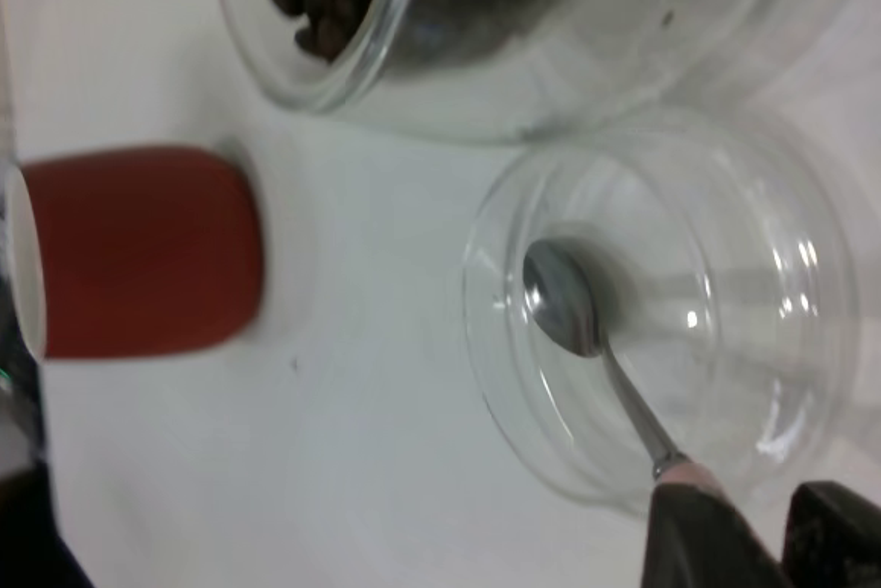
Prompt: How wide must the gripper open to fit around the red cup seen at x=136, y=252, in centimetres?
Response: 11.1 cm

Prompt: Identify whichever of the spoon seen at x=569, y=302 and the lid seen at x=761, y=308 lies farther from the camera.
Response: the spoon

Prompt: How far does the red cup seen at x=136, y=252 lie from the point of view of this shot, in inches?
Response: 14.1 in

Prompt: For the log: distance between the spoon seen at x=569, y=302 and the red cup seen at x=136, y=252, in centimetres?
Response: 21.3 cm

